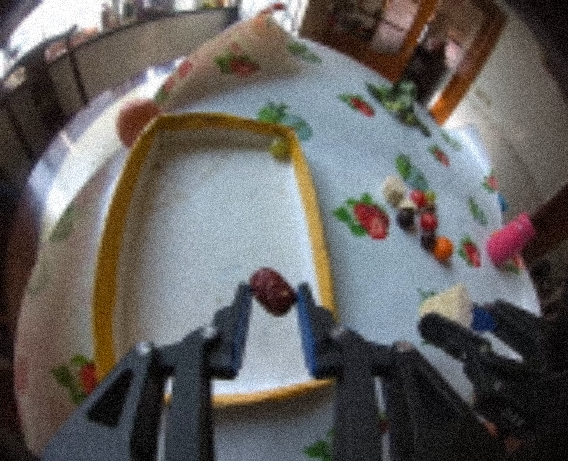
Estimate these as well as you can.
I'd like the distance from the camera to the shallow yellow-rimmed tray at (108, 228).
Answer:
Estimated at 145 mm.
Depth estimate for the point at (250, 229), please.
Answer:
223 mm, roughly.
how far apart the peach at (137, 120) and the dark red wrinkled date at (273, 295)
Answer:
I'd say 269 mm.
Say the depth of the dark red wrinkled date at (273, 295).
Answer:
Roughly 114 mm.
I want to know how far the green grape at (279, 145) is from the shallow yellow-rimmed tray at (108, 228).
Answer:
approx 219 mm
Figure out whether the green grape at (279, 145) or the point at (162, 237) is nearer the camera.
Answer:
I'd say the point at (162, 237).
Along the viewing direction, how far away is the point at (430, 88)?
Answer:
1813 mm.
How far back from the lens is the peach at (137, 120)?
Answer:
Depth: 214 mm.
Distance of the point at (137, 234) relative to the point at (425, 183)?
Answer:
It's about 467 mm.
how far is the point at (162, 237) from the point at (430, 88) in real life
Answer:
The distance is about 3295 mm.
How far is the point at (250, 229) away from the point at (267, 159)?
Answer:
~107 mm
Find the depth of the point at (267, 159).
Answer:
It's 274 mm away.
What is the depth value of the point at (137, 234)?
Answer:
Around 191 mm.
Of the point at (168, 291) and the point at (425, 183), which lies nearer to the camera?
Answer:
The point at (168, 291), by the look of it.
